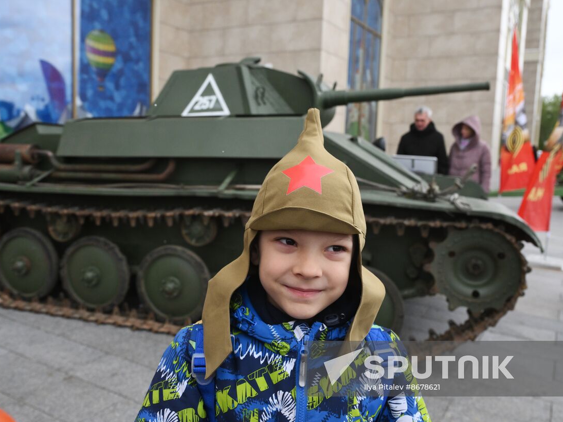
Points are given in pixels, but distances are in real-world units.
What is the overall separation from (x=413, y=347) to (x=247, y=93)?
111 inches

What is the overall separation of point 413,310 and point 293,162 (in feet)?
15.1

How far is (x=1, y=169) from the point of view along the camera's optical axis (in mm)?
5386

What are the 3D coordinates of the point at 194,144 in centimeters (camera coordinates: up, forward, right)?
(61, 482, -79)

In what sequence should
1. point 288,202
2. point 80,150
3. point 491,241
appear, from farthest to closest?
point 80,150, point 491,241, point 288,202

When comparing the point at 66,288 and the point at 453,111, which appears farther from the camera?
the point at 453,111

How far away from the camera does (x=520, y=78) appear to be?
9.61m

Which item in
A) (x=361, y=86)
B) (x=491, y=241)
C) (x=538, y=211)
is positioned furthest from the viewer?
(x=361, y=86)

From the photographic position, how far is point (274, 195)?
1.45 metres

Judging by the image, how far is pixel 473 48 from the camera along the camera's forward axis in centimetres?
1897

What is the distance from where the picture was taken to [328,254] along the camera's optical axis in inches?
58.4

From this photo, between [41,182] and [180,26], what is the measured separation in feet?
34.4

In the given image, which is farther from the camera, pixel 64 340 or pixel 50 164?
pixel 50 164

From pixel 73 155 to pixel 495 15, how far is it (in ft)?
57.8

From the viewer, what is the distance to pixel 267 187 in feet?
4.88

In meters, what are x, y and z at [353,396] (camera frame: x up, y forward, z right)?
(-0.54, 1.55, 0.21)

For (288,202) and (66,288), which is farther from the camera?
(66,288)

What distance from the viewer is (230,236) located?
495 cm

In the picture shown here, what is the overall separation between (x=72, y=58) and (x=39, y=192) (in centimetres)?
734

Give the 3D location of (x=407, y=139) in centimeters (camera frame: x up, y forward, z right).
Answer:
(108, 793, 189)

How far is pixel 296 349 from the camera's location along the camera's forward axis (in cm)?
149

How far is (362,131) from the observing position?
18.4m

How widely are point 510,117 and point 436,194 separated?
5.88m
